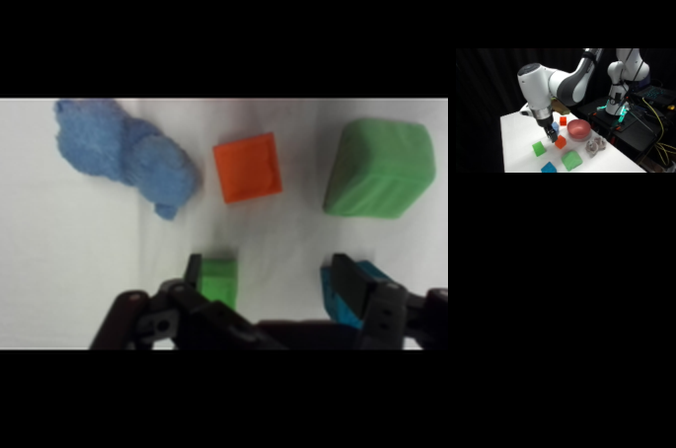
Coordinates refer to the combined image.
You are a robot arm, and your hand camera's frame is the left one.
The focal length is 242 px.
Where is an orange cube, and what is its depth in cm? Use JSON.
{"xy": [246, 168], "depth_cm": 22.5}
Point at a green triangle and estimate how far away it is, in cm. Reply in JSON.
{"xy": [379, 168], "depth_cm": 21.6}
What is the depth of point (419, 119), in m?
0.25
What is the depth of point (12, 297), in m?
0.33
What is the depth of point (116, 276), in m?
0.31
